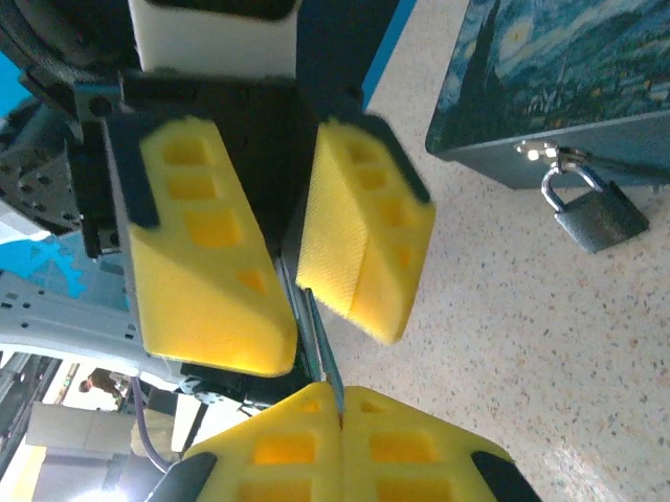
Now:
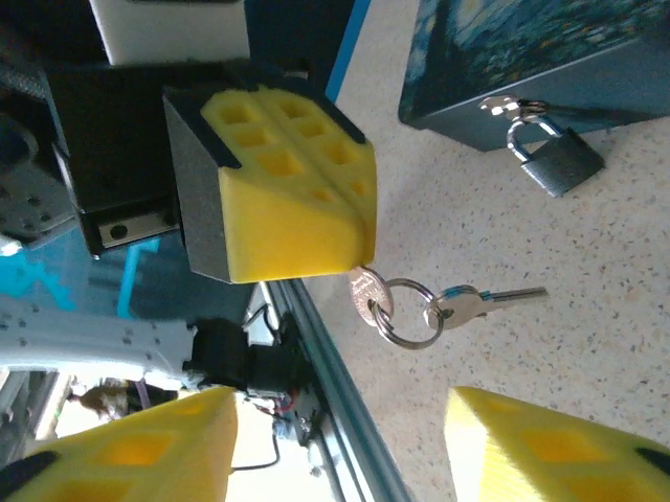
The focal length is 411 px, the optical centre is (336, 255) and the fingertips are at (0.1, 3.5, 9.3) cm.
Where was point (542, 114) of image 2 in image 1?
[584, 164]
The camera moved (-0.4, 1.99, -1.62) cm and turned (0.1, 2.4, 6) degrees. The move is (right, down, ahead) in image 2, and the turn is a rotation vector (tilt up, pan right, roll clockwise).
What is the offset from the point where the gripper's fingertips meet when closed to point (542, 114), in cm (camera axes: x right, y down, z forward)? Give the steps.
In image 1: (584, 164)
Lens distortion: small
Corrected for the turn = (584, 164) rotated by (-0.1, -2.4, -6) degrees = (551, 143)
Shift in y = 143 - 114 = 29 px
Pixels from centre = 143 - 255 = -112 px
Depth = (focal length * move down - pixels from centre * move ahead) / shift = (411 * 1.99 - (-112) * (-1.62)) / 29 = (817.89 - 181.44) / 29 = 636.45 / 29 = 21.9 cm
Right of the camera: about 11.1 cm
Down from the camera: about -7.6 cm
Offset = (right, down, depth) - fingertips = (11.1, -7.6, 21.9) - (0.1, 3.5, 9.3) = (11.0, -11.1, 12.6) cm
Would closing now pinch that exact spot? no
